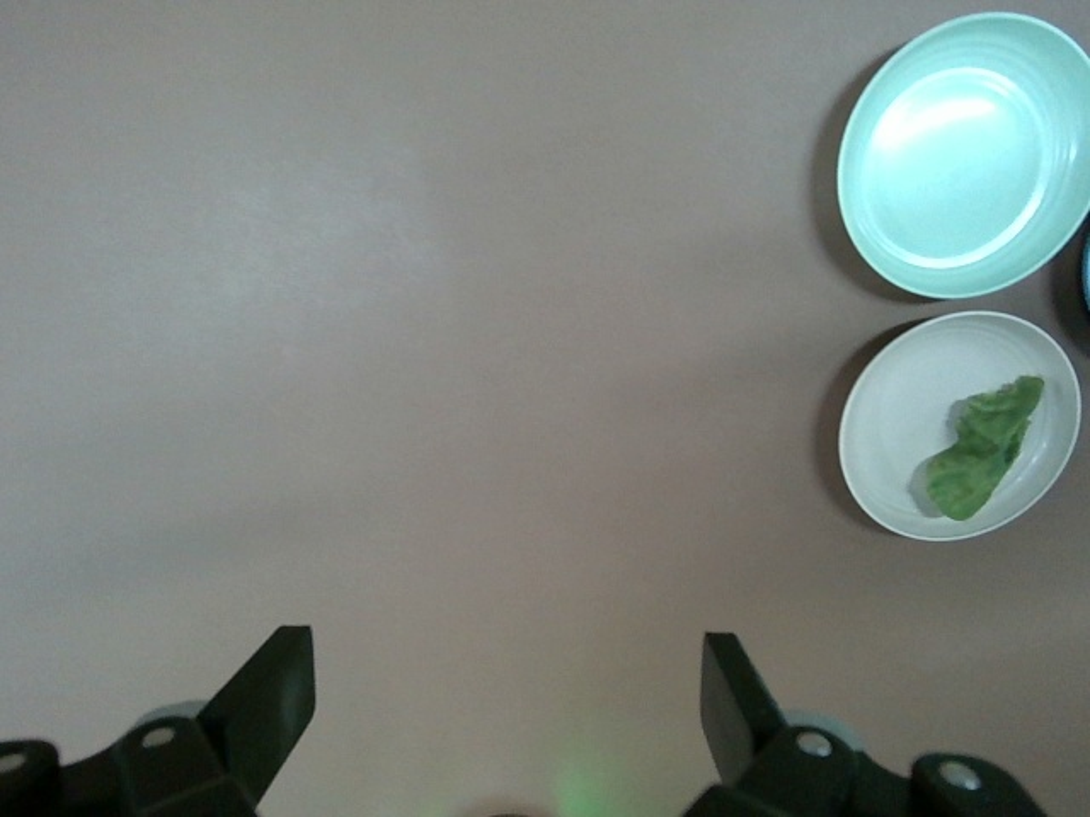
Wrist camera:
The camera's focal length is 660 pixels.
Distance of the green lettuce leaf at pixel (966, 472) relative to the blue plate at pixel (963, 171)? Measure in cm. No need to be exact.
24

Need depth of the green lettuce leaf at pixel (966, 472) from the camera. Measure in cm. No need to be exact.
54

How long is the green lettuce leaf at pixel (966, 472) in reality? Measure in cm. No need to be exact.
13

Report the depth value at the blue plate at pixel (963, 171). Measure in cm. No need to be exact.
50

